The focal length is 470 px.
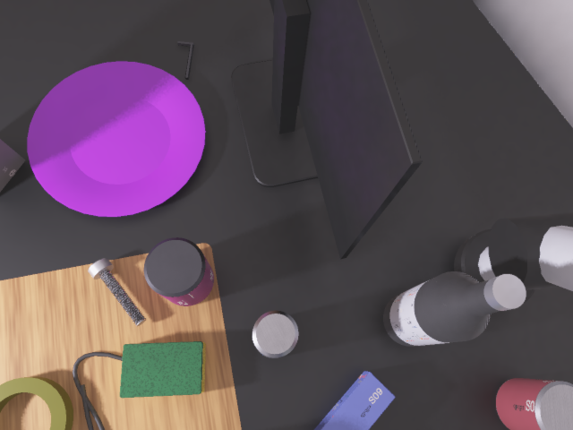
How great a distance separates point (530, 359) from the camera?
67.4cm

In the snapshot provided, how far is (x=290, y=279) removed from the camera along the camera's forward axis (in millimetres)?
695

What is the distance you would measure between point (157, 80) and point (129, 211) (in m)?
0.223

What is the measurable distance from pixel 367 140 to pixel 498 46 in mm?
589

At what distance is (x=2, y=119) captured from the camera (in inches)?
29.49

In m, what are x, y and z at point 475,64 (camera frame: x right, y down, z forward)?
(0.337, -0.267, 0.820)

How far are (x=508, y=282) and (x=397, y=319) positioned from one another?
0.226m

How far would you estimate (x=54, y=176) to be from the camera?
28.02 inches

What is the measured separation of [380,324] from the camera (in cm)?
68.1

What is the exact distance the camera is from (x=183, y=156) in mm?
731

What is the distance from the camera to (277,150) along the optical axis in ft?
2.440

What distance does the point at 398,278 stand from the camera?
0.702m

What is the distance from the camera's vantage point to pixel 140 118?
755 mm

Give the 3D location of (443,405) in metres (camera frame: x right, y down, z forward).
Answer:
(0.221, 0.268, 0.651)

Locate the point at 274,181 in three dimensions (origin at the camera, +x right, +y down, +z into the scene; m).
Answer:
(-0.018, -0.052, 0.728)

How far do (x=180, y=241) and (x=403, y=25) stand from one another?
0.562m
